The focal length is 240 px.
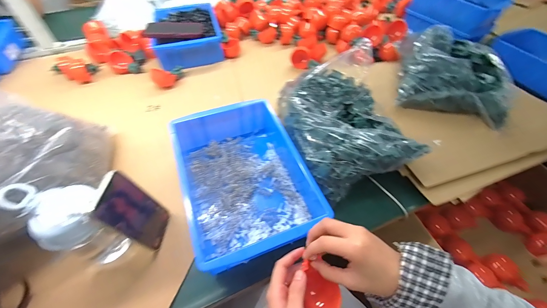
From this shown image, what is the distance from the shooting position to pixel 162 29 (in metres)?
0.76

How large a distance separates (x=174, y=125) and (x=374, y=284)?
41.7 cm

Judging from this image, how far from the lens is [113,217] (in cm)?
32.4

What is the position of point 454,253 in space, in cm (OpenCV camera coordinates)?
(44.0, 24.1, 58.4)

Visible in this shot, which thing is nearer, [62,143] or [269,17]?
[62,143]

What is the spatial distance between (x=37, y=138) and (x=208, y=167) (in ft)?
0.87

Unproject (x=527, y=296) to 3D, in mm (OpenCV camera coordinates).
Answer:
(567, 319, 537)

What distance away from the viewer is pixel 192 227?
0.35m

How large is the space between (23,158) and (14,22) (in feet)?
2.51

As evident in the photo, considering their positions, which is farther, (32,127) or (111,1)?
(111,1)

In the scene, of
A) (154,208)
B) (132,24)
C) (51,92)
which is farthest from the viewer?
(132,24)

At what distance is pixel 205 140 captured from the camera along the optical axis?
0.52 meters

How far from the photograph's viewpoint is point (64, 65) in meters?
0.68

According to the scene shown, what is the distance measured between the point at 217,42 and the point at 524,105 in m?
0.90

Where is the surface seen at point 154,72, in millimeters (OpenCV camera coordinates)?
(-341, -234, 690)

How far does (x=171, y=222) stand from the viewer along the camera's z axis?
1.412ft

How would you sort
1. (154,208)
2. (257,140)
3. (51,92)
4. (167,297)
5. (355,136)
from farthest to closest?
(51,92) → (257,140) → (355,136) → (154,208) → (167,297)

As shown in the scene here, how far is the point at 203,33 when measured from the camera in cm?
76.1

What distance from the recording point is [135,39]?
76.1cm

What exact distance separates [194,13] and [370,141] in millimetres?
804

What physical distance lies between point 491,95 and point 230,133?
60.1 cm

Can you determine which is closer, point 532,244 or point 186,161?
point 186,161

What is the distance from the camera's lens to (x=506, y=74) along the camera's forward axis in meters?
0.60
